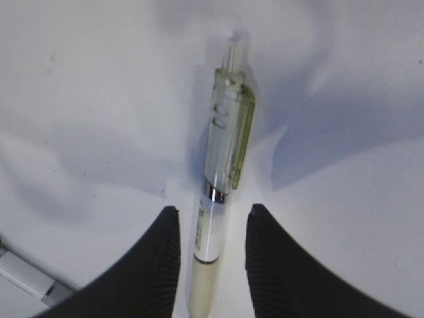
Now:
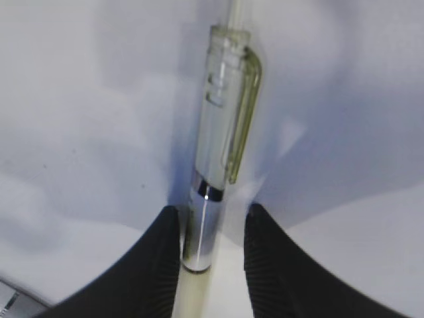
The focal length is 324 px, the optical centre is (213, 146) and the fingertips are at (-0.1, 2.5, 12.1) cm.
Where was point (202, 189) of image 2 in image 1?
[210, 193]
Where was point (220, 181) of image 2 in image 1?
[224, 187]
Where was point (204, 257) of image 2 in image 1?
[213, 247]
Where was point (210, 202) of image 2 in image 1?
[216, 203]
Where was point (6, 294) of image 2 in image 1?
[46, 283]
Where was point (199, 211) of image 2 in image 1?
[207, 210]
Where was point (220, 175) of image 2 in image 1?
[224, 182]
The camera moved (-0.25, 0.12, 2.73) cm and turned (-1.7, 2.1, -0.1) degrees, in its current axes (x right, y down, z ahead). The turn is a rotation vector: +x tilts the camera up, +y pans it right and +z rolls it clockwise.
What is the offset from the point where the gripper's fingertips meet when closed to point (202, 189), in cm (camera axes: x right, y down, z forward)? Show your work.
In image 1: (210, 193)
Lens distortion: small
Without the rotation = (210, 193) rotated by (1.7, -2.1, 0.1) degrees = (198, 183)
Shift in y = 183 - 189 = -6 px, too small to triangulate
Depth ≈ 10.4 cm
Right of the camera = (x - centre x) * depth / focal length = (202 - 213) * 10.4 / 324 = -0.4 cm
Down from the camera = (y - centre y) * depth / focal length = (189 - 146) * 10.4 / 324 = 1.4 cm
From the fingertips = (right, down, depth) - fingertips = (-0.4, 1.4, 10.4) - (-0.1, 2.5, 12.1) = (-0.3, -1.1, -1.7) cm
Is that point where the fingertips would close? maybe
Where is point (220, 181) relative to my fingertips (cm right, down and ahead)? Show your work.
In image 1: (224, 187)
Lens distortion: small
Without the rotation = (224, 187) rotated by (1.7, -2.1, 0.1) degrees = (212, 177)
Shift in x = 212 - 220 = -8 px, too small to triangulate
Depth ≈ 10.3 cm
Right of the camera = (x - centre x) * depth / focal length = (220 - 213) * 10.3 / 324 = 0.2 cm
Down from the camera = (y - centre y) * depth / focal length = (181 - 146) * 10.3 / 324 = 1.1 cm
From the fingertips = (right, down, depth) - fingertips = (0.2, 1.1, 10.3) - (-0.1, 2.5, 12.1) = (0.3, -1.4, -1.8) cm
Is that point where the fingertips would close? no
